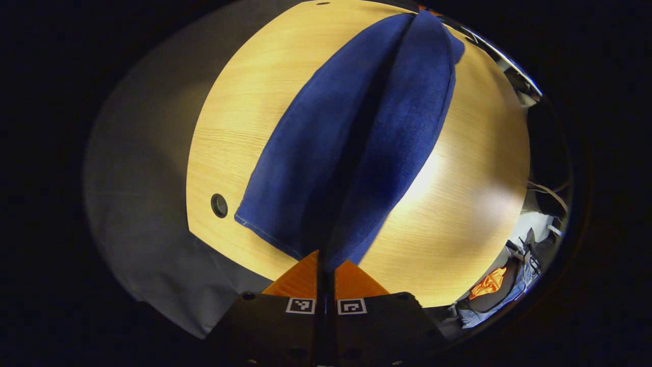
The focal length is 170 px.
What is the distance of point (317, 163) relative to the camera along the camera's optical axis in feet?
0.56

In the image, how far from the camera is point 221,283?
0.33 meters

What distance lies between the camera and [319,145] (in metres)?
0.17

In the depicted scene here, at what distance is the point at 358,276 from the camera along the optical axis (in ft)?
0.31

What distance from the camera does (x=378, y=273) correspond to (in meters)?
0.19

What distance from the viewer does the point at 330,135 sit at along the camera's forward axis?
162 millimetres

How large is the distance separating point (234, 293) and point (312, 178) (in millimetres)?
508

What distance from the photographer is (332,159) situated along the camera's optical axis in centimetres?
16.6

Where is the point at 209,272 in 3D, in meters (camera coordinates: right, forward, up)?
(-0.344, 0.324, -0.292)

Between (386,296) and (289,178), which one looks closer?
(386,296)

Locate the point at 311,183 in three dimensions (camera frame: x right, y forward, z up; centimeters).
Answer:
(-1.5, 17.6, 0.3)

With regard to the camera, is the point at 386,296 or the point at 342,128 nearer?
the point at 386,296

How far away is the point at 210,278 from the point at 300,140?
501mm

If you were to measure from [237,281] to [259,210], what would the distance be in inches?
16.69

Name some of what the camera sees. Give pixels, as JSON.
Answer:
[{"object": "orange rag", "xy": [487, 282]}, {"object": "round wooden table", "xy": [474, 204]}]

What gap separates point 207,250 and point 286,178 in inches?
16.83

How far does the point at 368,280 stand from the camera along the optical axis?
0.09 m
